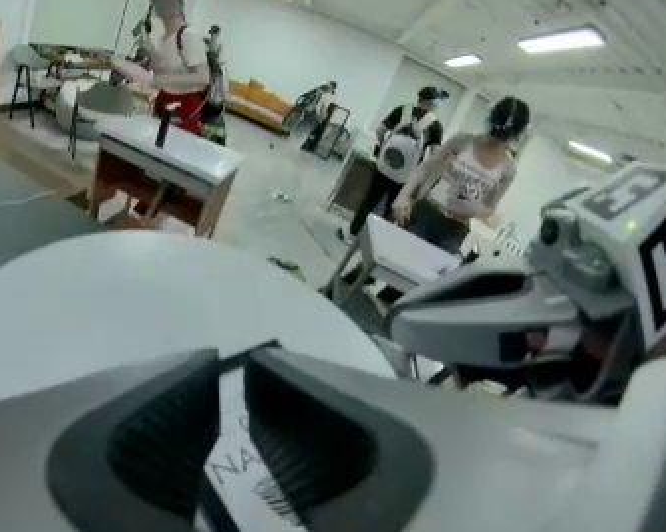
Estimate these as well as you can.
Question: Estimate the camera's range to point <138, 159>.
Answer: 1.0 m

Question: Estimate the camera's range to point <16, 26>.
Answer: 1.1 m

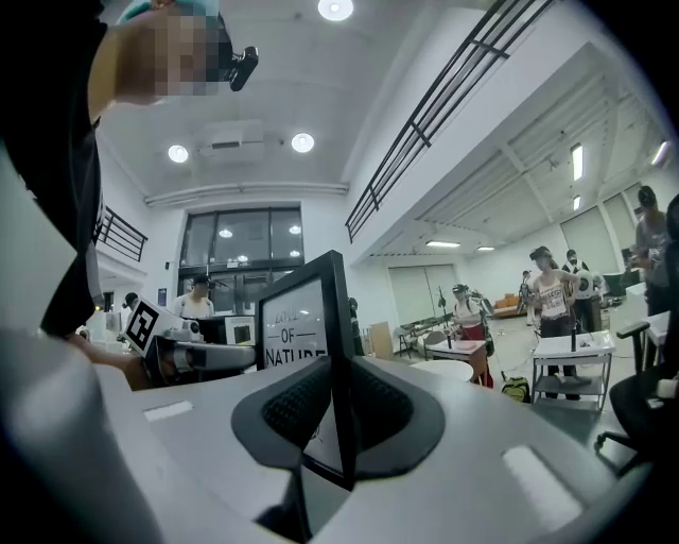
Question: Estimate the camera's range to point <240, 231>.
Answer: 4.0 m

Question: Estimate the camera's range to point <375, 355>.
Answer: 3.9 m

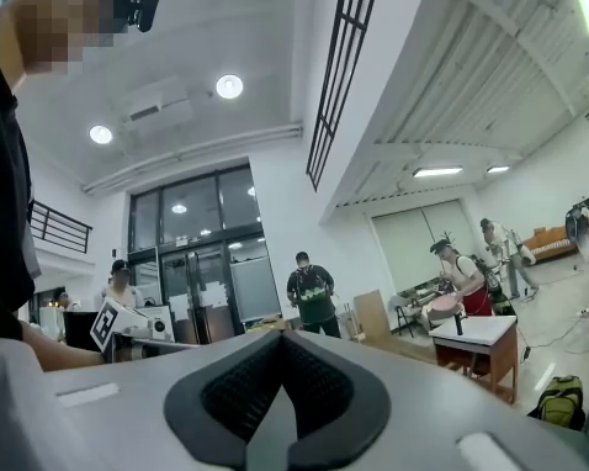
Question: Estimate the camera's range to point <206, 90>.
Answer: 3.1 m

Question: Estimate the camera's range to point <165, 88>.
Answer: 2.6 m

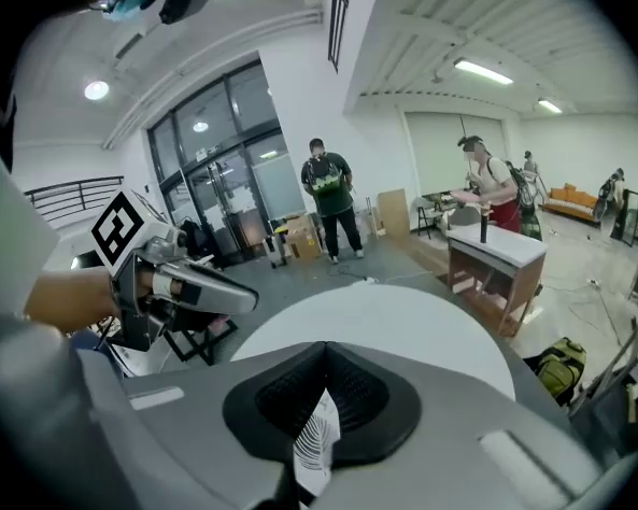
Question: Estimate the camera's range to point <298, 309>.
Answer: 0.4 m

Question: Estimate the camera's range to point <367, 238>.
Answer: 3.0 m

